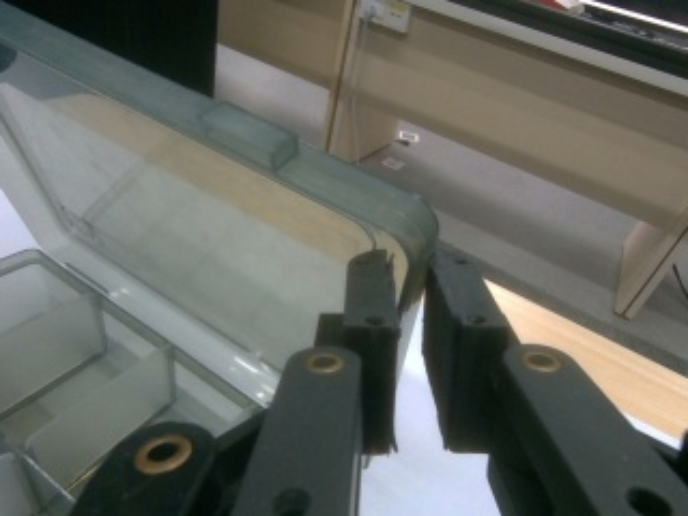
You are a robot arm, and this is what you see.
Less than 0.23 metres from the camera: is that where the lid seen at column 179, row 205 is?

Yes.

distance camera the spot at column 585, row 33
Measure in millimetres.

It's 1036 millimetres away.

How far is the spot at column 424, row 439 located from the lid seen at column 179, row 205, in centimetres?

approx 16.7 centimetres

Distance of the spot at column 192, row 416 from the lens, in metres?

Roughly 0.224 metres from the viewpoint.

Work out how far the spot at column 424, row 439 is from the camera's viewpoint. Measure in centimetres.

Somewhere near 24.1 centimetres.

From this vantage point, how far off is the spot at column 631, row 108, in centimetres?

Roughly 122.6 centimetres from the viewpoint.

